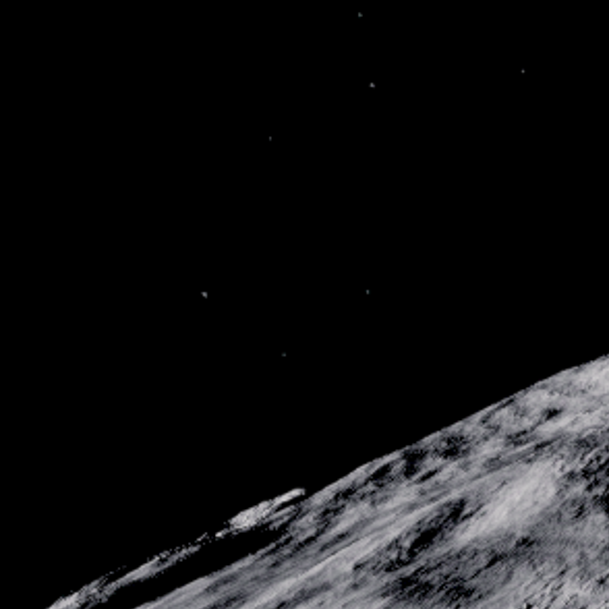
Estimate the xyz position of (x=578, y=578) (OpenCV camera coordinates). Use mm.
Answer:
(11082, 11161, 23863)

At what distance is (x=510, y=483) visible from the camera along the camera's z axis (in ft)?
204

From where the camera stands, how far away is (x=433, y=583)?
120 feet

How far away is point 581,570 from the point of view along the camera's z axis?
24960mm

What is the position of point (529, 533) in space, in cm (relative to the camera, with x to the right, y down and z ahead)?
(1450, 1491, 3912)

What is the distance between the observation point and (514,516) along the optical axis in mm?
46720

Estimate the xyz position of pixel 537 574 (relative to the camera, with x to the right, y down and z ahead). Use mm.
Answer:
(10838, 12688, 27843)

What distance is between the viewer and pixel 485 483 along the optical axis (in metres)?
71.3

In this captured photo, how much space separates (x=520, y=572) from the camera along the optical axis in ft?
97.9

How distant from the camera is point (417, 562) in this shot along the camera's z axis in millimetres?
49271

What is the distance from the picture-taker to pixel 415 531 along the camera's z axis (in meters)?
62.7

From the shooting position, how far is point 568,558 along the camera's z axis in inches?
1122
